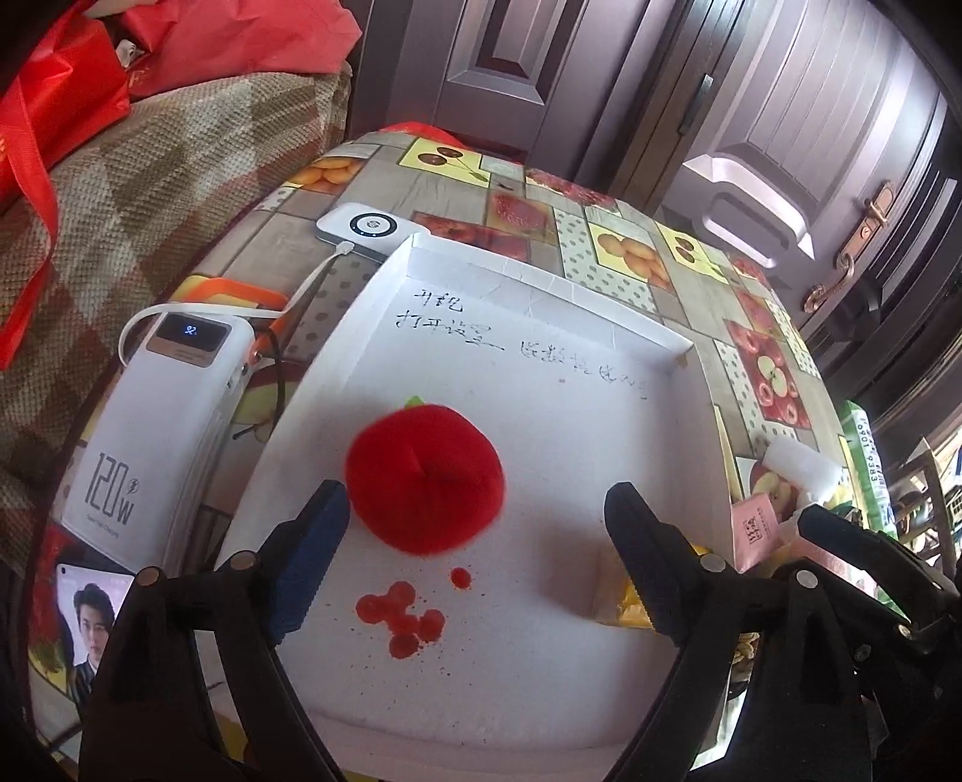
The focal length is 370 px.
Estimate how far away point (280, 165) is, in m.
0.371
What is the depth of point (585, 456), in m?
0.227
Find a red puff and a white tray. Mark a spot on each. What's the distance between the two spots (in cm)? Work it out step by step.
Red puff: pixel (425, 479), depth ≈ 14.6 cm
White tray: pixel (526, 688), depth ≈ 13.8 cm
Offset across the image ≈ 12.0 cm
Depth offset = 14.6 - 13.8 = 0.8 cm
Total distance = √(offset across the image² + depth offset²) = √(12.0² + 0.8²) = 12.0 cm
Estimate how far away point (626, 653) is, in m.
0.156
